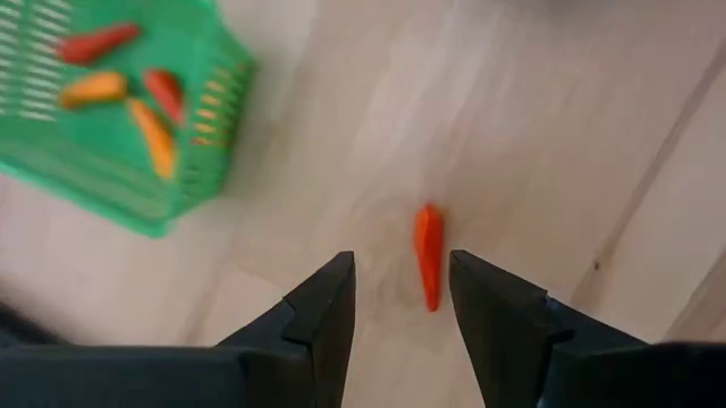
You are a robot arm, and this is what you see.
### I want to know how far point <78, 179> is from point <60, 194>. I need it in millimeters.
14 millimeters

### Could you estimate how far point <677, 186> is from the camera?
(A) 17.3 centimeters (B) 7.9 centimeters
A

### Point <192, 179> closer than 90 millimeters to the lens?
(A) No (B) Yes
A

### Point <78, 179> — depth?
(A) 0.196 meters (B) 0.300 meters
A

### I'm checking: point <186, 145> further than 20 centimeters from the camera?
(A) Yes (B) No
B

